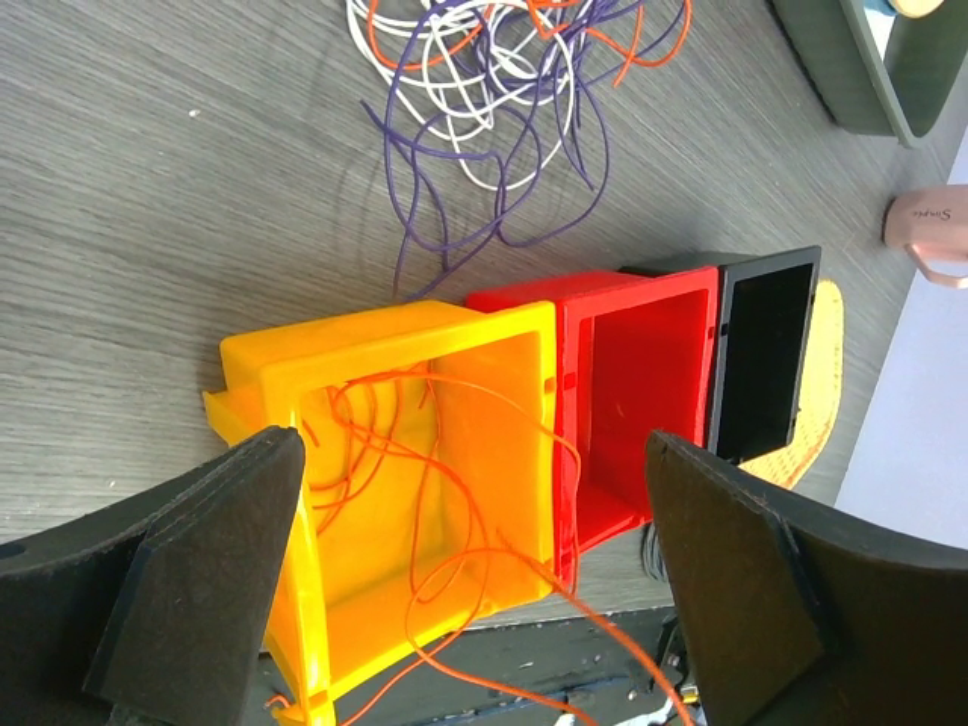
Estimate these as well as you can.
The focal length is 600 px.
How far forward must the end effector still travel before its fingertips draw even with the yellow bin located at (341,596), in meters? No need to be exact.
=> Roughly 0.02 m.
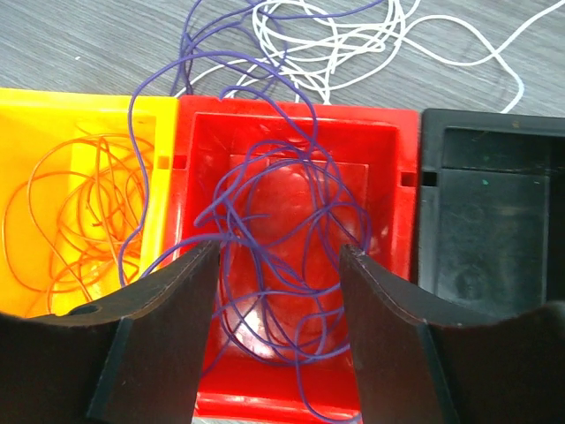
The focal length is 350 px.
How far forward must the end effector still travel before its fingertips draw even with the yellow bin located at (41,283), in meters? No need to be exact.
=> Roughly 0.03 m.
